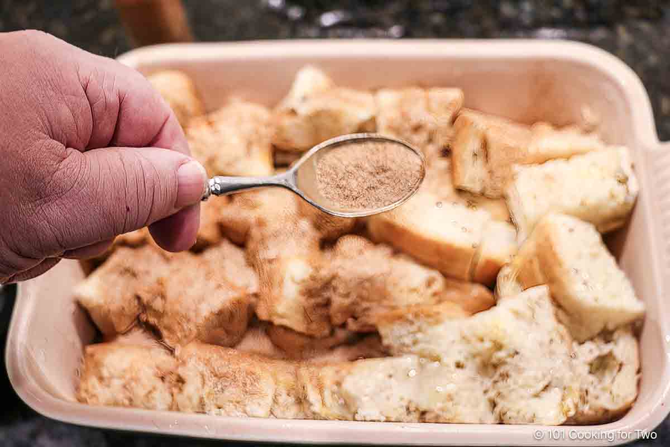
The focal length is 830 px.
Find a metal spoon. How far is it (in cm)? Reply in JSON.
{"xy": [309, 180], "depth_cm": 32.6}
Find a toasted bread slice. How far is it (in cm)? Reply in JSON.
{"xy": [499, 353], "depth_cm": 30.2}
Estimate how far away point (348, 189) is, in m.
0.32
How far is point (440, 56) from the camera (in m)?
0.37
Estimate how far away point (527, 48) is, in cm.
36.8
